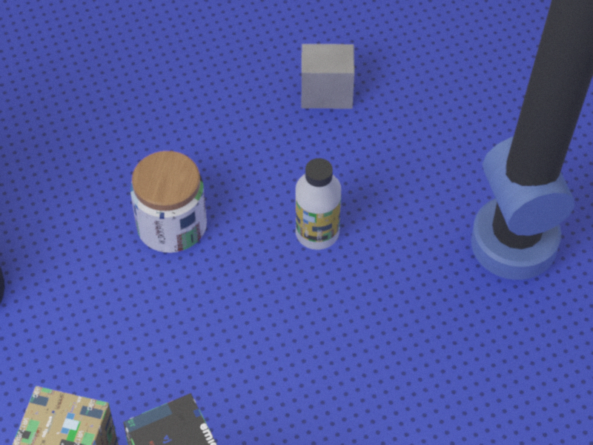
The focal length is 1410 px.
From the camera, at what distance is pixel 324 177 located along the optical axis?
151.6 centimetres

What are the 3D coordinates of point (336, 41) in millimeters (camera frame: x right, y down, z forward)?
(51, -228, 1785)

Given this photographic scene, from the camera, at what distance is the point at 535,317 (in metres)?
1.557

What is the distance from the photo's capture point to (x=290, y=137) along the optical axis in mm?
1699

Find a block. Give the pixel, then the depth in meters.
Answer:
[327,76], 1.673 meters

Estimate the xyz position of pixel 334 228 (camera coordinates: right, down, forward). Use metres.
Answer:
(0.043, 0.006, 1.587)

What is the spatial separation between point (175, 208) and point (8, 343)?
233 millimetres

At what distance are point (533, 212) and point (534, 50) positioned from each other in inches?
14.23

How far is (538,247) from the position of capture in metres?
1.568

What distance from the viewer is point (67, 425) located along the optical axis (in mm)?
1255

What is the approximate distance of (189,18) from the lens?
180.7cm

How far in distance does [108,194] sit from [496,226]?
1.479ft

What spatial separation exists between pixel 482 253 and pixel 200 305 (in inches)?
12.57

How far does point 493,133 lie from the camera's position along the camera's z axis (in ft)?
5.588

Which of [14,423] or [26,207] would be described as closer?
[14,423]

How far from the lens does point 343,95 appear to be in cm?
170.2

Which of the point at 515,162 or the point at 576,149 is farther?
the point at 576,149
